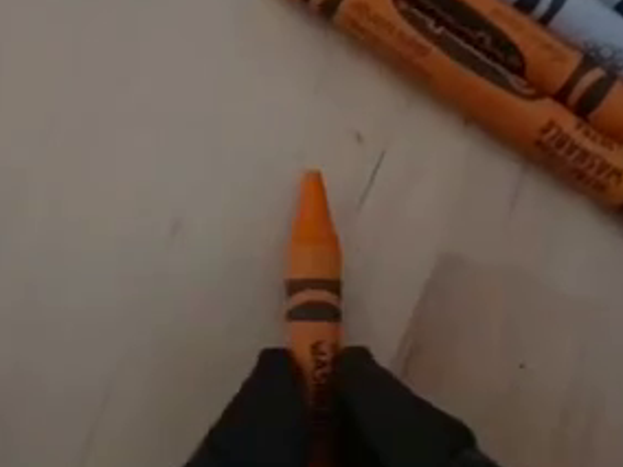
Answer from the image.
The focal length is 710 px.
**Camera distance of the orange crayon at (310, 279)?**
9.5 centimeters.

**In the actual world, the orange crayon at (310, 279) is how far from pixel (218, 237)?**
1.4 centimeters.

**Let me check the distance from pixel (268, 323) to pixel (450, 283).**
2.6 centimeters.

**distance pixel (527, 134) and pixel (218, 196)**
4.3 centimeters.

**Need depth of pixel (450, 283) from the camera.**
9.9 centimeters.

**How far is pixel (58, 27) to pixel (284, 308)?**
5.0 centimeters.

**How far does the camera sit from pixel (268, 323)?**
9.7 centimeters.

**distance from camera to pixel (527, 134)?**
9.9 centimeters.

